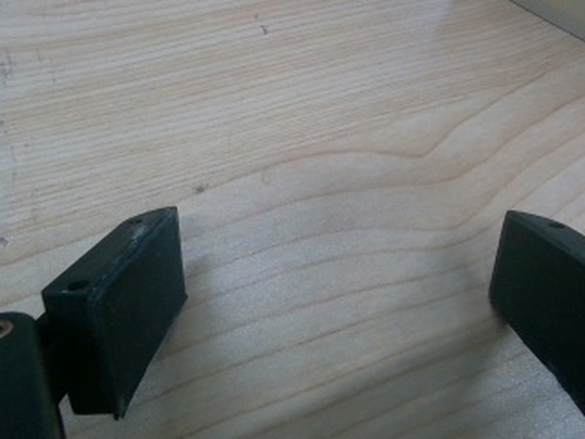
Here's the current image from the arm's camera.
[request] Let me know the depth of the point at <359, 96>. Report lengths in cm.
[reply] Close to 13 centimetres.
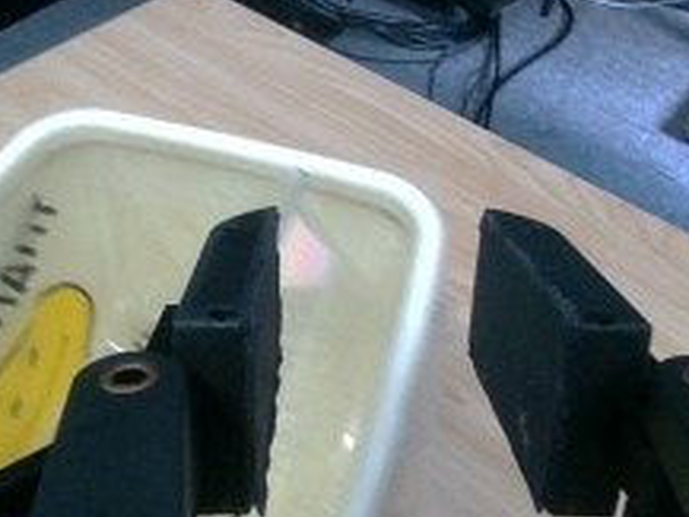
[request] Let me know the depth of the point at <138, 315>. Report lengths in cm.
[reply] Close to 33 centimetres.
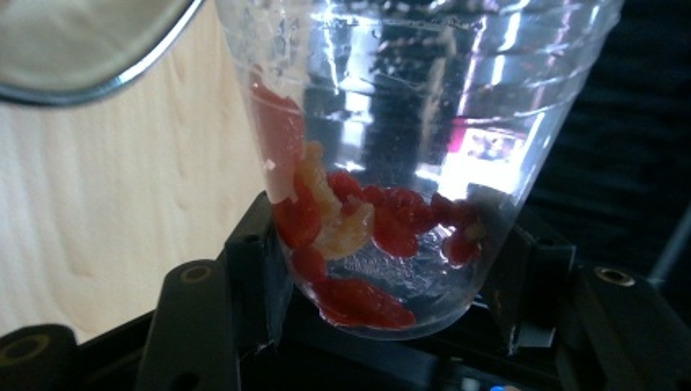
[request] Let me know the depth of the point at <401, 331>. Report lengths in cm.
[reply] Close to 8 centimetres.
